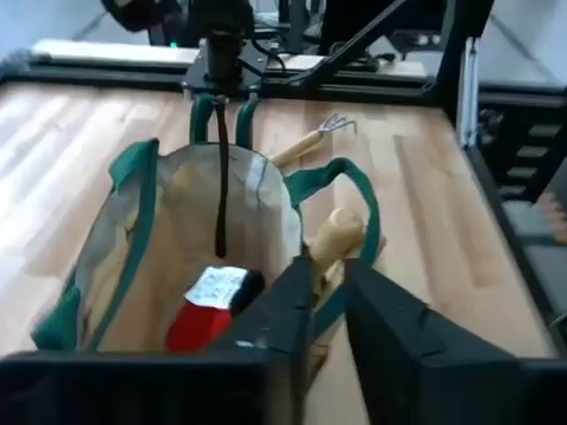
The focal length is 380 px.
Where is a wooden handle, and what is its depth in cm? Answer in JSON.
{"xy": [311, 139], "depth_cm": 54.8}
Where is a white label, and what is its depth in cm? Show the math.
Position in the image: (212, 293)
Endpoints: (204, 305), (225, 267)
Size in the image = √((225 − 204)² + (305 − 267)²) = 43 px
Real size ≈ 2.6 cm
Distance from the camera = focal length × real size / size in the image = 380 × 2.6 / 43 = 23.0 cm
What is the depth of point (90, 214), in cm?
44.4
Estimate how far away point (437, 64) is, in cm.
63.5
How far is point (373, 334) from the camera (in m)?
0.077
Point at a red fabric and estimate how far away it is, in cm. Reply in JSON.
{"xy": [201, 324], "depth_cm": 20.9}
